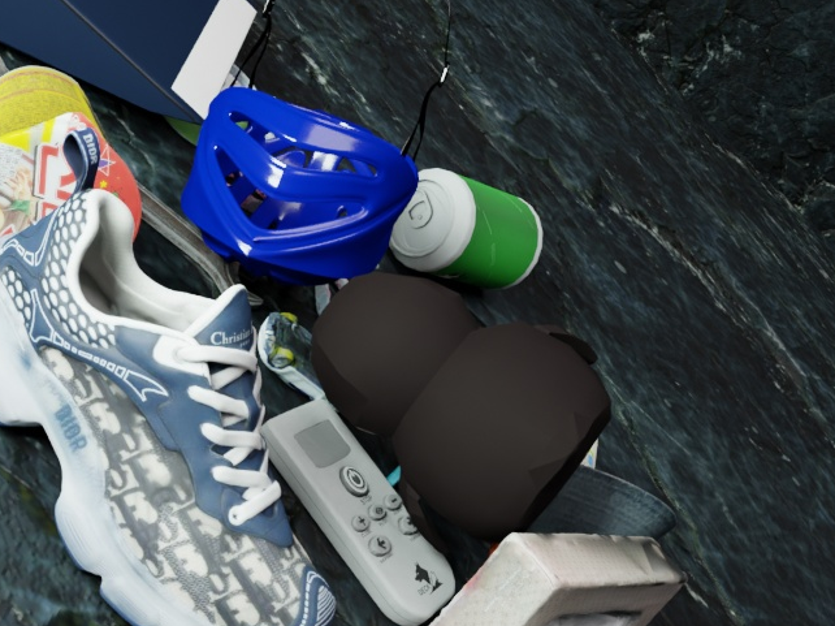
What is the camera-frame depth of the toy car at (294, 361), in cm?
78.3
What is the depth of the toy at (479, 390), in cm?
72.9
